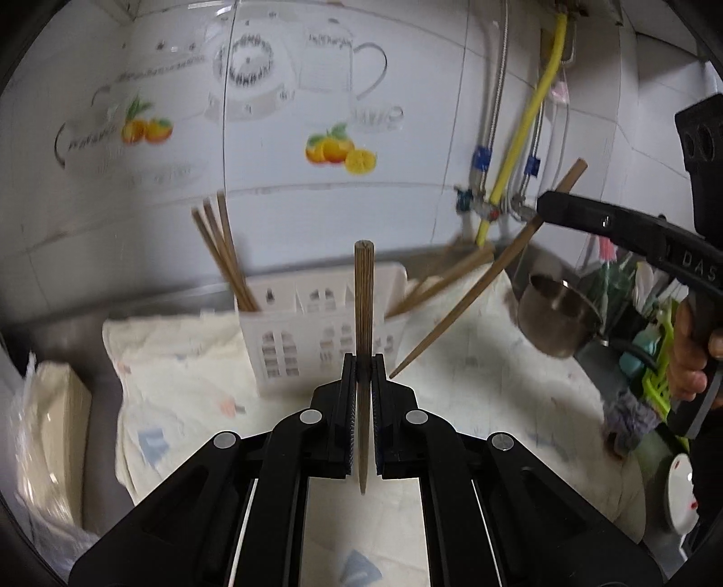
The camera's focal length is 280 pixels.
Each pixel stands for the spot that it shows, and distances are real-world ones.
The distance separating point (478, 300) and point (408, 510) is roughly 42.5 centimetres.
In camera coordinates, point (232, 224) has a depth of 30.9 centimetres.
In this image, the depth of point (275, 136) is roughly 27.3 centimetres.
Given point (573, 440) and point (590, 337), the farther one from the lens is point (590, 337).
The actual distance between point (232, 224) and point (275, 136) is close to 11.9 centimetres.
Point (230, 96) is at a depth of 22.1 centimetres.
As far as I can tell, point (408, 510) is 22.0 centimetres from the camera.
